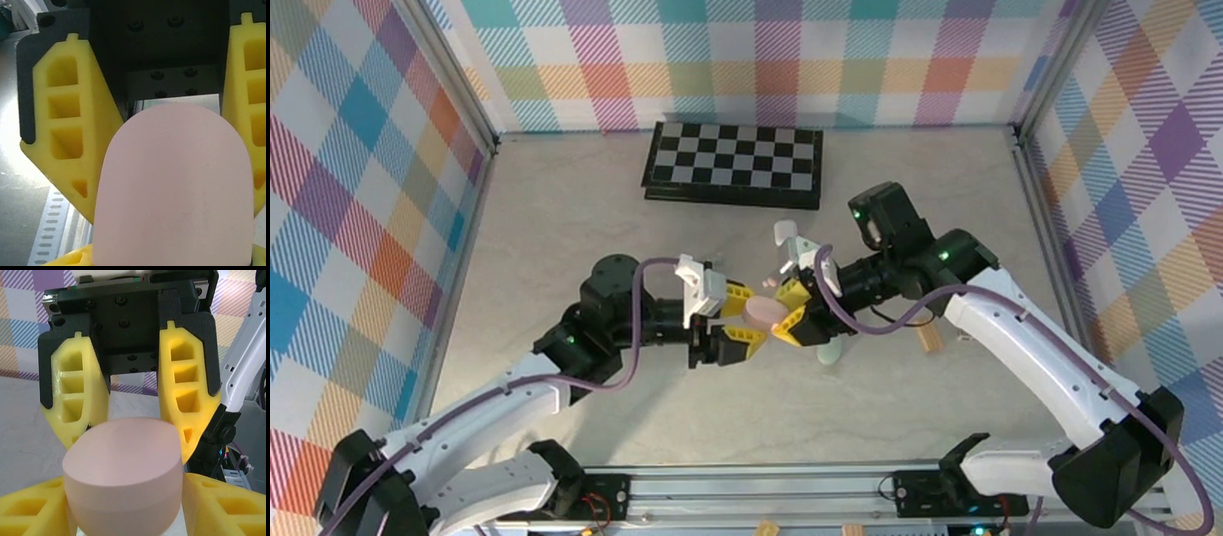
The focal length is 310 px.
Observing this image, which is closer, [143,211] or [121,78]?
[143,211]

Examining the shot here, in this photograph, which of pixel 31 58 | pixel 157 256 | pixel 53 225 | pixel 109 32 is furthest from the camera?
pixel 53 225

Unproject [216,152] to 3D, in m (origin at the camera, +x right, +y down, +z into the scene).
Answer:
(0.022, 0.005, 0.077)

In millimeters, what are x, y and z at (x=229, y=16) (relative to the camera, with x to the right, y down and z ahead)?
(32, -38, 98)

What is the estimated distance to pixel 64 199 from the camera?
0.449 metres

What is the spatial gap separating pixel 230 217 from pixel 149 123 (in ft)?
0.105

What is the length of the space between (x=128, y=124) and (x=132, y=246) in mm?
31

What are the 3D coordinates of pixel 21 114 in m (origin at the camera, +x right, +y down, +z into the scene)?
(-0.036, -0.006, 0.104)

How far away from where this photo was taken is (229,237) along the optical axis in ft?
0.230

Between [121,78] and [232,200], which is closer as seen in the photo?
[232,200]

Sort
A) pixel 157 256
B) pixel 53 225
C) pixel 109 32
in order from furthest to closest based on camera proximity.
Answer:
pixel 53 225 → pixel 109 32 → pixel 157 256

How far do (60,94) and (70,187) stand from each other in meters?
0.030

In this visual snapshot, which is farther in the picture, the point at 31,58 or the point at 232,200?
the point at 31,58

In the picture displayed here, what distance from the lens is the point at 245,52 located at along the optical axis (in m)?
0.096

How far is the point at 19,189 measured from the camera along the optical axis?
488mm

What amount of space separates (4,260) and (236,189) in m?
0.429

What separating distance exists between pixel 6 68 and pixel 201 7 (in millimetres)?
672

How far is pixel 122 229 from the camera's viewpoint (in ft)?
0.244

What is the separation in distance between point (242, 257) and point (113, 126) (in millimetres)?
68

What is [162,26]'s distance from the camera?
0.125 meters

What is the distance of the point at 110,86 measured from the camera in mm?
123

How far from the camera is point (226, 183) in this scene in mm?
74

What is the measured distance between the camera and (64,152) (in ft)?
0.346
